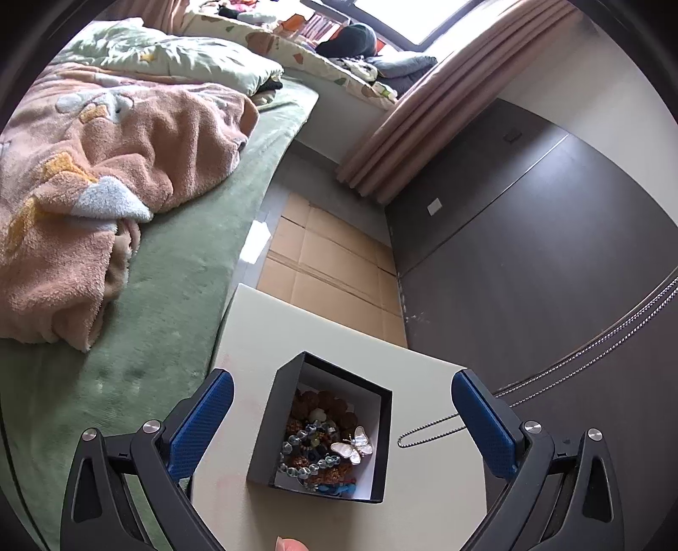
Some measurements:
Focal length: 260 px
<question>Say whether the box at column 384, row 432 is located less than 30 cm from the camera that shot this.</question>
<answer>yep</answer>
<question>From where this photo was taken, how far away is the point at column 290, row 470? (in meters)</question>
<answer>Its depth is about 0.169 m.</answer>
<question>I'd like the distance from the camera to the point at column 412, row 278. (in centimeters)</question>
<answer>I'd say 125.6 cm.</answer>
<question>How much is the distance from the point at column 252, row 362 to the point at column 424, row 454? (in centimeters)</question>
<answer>About 25.4 cm.</answer>
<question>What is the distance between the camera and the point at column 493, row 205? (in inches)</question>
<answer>37.0 in or so.</answer>
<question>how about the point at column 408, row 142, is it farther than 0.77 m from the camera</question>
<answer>yep</answer>
